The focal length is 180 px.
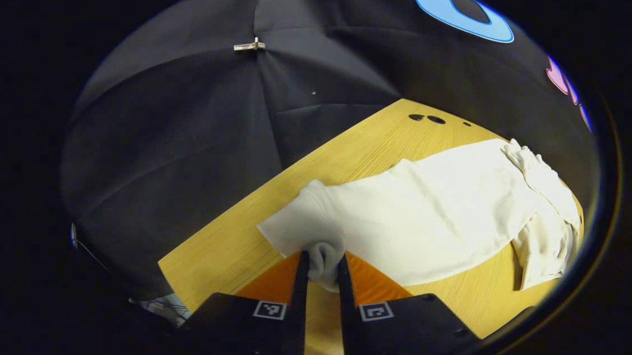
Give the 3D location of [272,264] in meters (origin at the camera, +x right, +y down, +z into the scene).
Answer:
(-0.040, 0.087, 0.138)

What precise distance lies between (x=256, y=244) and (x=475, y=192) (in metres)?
0.291

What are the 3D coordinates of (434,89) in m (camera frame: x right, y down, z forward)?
(0.350, -0.306, 0.391)

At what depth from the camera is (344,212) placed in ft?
0.586

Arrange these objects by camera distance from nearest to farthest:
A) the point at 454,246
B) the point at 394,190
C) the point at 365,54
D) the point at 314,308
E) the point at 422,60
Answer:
the point at 314,308
the point at 454,246
the point at 394,190
the point at 422,60
the point at 365,54

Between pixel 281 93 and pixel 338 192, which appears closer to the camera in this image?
pixel 338 192

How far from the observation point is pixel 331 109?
1.825 ft

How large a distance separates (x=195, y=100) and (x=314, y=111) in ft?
1.245

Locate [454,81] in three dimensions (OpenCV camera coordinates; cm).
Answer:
(38.2, -31.5, 31.8)

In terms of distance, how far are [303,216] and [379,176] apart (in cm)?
11.2

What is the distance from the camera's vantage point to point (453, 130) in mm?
339

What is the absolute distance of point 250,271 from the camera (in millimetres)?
132

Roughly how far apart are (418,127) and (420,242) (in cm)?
31.8

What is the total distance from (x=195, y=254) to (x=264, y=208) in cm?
10.2

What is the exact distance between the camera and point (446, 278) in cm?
10.9

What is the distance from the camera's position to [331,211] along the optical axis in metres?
0.176

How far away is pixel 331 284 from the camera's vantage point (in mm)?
111

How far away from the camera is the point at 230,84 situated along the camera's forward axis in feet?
1.363

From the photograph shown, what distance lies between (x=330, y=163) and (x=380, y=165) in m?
0.074

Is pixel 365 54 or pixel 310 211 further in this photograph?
pixel 365 54

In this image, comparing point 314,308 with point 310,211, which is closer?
point 314,308

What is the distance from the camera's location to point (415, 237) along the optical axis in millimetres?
149

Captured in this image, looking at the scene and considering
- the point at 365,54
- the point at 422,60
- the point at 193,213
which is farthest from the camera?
the point at 193,213
